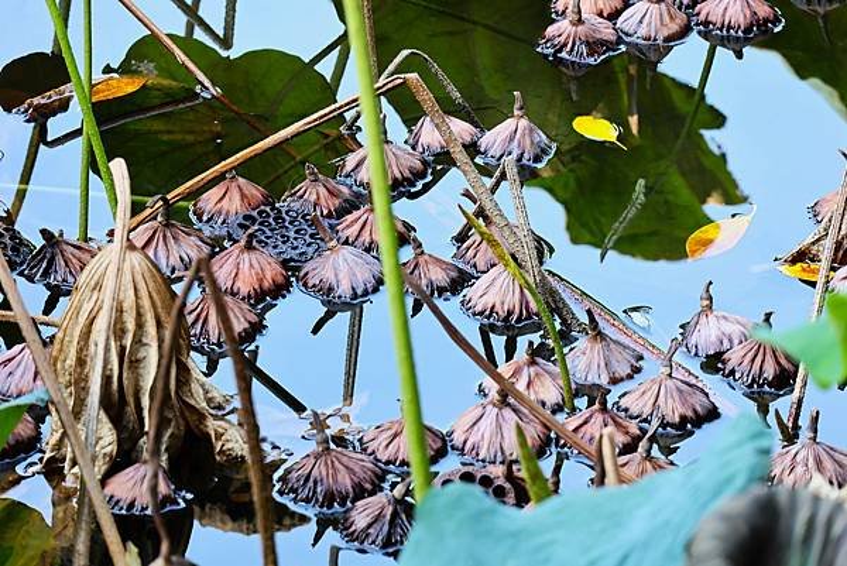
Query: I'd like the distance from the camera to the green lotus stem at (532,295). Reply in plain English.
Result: Somewhere near 199 cm.
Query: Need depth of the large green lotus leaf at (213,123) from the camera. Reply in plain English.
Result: Close to 262 cm.
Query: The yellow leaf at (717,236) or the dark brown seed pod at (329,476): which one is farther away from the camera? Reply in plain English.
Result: The yellow leaf lies farther out.
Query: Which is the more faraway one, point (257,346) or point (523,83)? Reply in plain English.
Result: Probably point (523,83).
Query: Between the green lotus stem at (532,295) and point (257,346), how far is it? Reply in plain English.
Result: About 35 cm.
